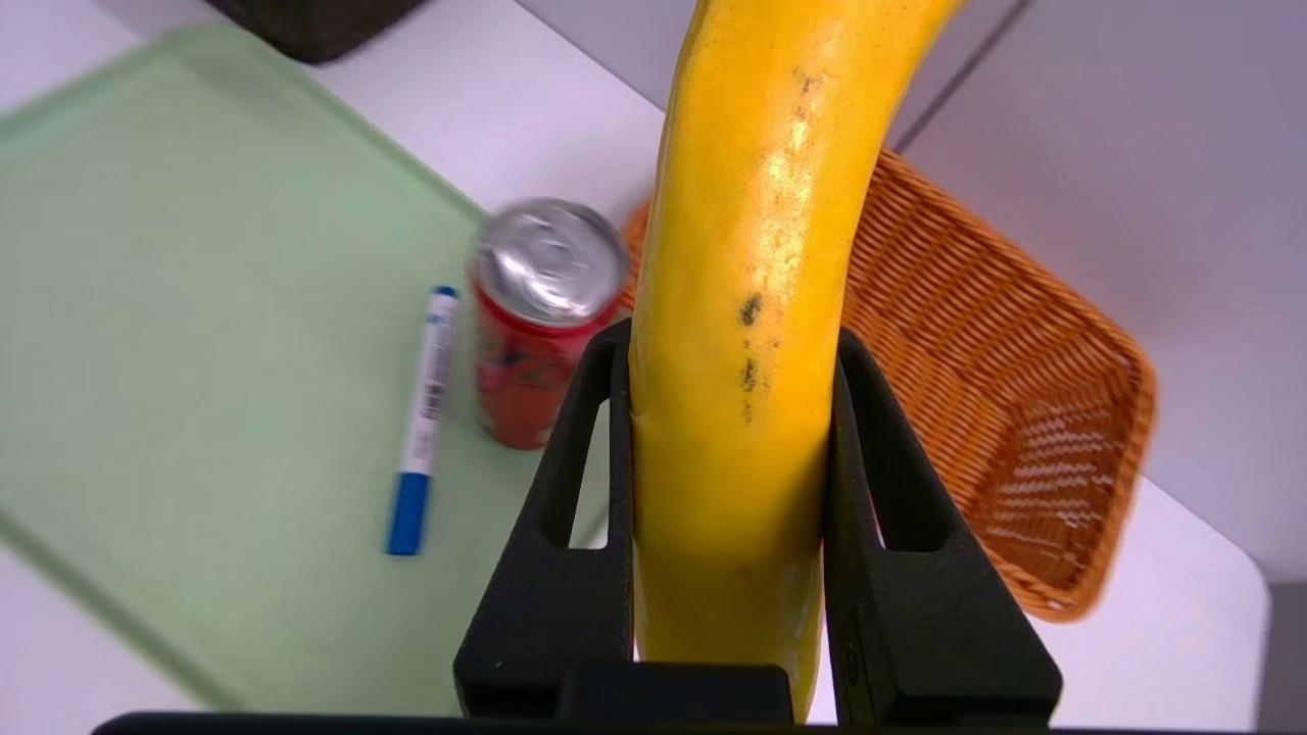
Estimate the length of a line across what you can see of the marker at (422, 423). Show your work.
Real span ≈ 14.5 cm
Endpoints: (401, 554), (446, 286)
Apparent span = √((446 − 401)² + (554 − 286)²) = 272 px
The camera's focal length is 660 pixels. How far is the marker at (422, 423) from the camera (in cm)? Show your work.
Distance from the camera = focal length × real span ÷ apparent span = 660 × 14.5 ÷ 272 = 35.2 cm
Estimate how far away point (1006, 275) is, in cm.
40.2
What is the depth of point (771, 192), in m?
0.081
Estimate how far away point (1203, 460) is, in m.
0.437
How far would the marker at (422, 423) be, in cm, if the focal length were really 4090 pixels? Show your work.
Distance from the camera = focal length × real span ÷ apparent span = 4090 × 14.5 ÷ 272 = 218.0 cm
